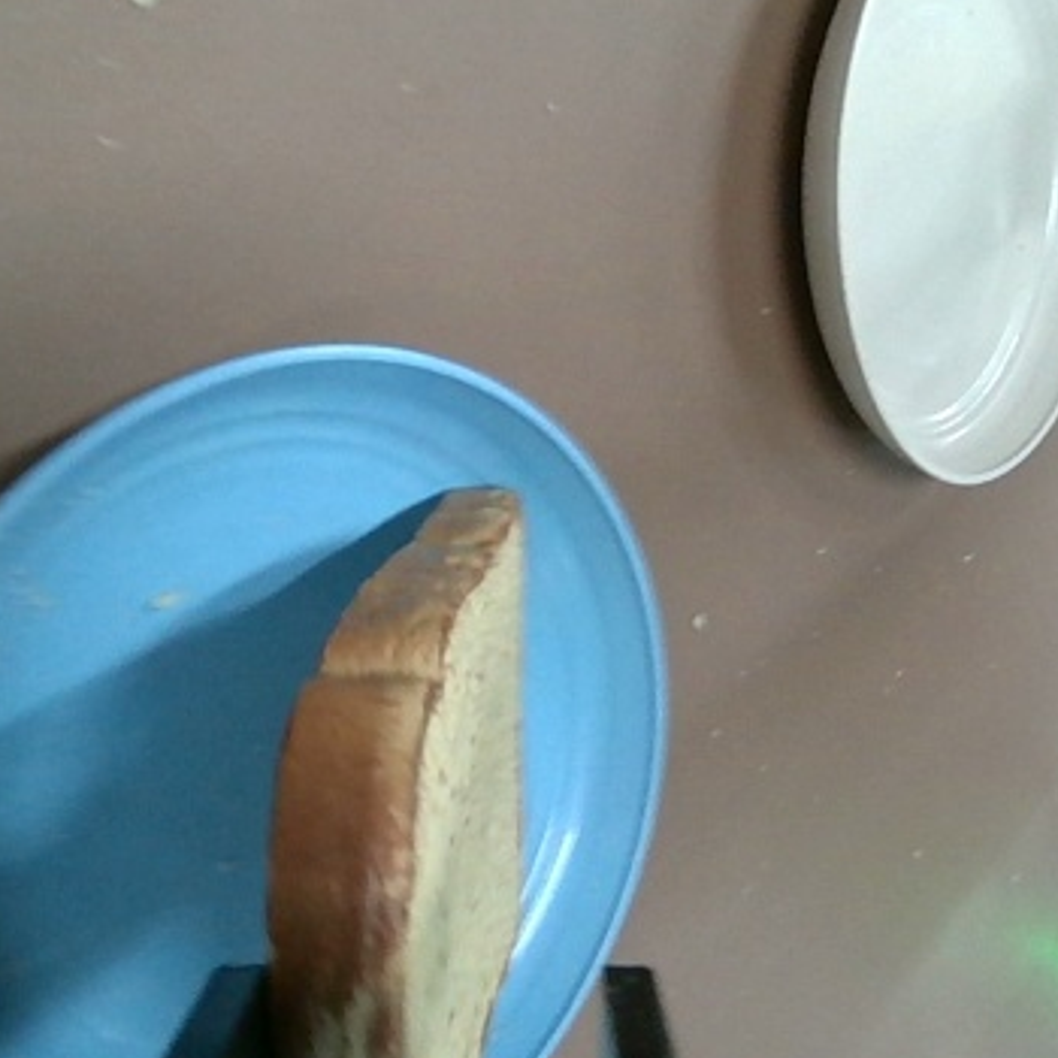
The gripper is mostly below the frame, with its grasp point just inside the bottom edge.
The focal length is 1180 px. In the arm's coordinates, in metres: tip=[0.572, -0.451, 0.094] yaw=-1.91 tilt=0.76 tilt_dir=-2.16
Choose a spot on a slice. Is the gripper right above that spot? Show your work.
Slice: pixel (403, 878)
Where the gripper would land: (417, 1014)
Gap right in the picture ≈ -0.008 m
Gap up in the picture ≈ 0.028 m
Picture right, in the arm's axes = (cos(yaw), sin(yaw)) = (cos(-1.91), sin(-1.91)) = (-0.333, -0.943)
Picture up, in the arm's axes = (-sin(yaw), cos(yaw)) = (0.943, -0.333)
Move = gap right × picture right + gap up × picture up = -0.008 × (-0.333, -0.943) + 0.028 × (0.943, -0.333) = (0.029, -0.002) m
New position = tip + move = (0.572, -0.451) + (0.029, -0.002) = (0.601, -0.453) m
Length of the move = √(0.029² + (-0.002)²) = 0.029 m
Lined up (within 0.02 m)? 0.029 ≥ 0.02, so no
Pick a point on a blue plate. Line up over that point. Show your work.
Blue plate: pixel (19, 844)
Where the gripper would land: (417, 1014)
Gap right in the picture ≈ -0.023 m
Gap up in the picture ≈ 0.001 m
Picture right, in the arm's axes = (cos(yaw), sin(yaw)) = (cos(-1.91), sin(-1.91)) = (-0.333, -0.943)
Picture up, in the arm's axes = (-sin(yaw), cos(yaw)) = (0.943, -0.333)
Move = gap right × picture right + gap up × picture up = -0.023 × (-0.333, -0.943) + 0.001 × (0.943, -0.333) = (0.009, 0.021) m
New position = tip + move = (0.572, -0.451) + (0.009, 0.021) = (0.581, -0.430) m
Length of the move = √(0.009² + 0.021²) = 0.023 m
Lined up before the move (within 0.02 m)? 0.023 ≥ 0.02, so no
